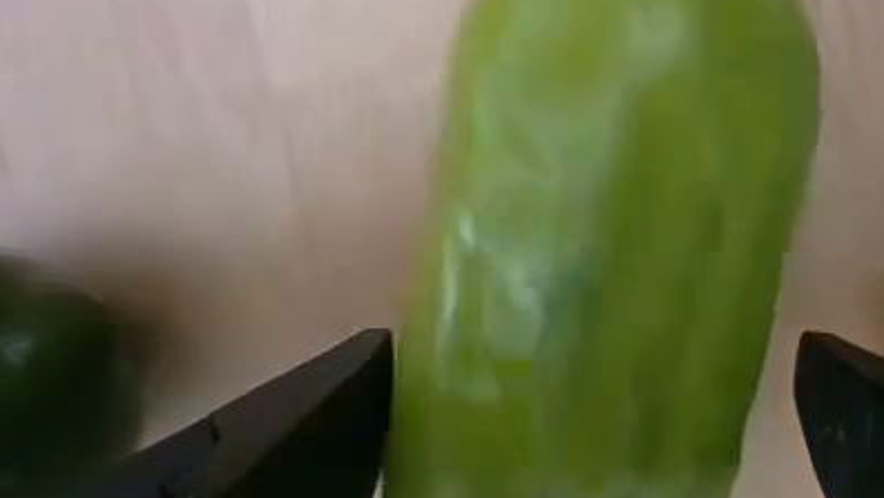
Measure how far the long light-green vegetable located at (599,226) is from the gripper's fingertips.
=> 0.036 m
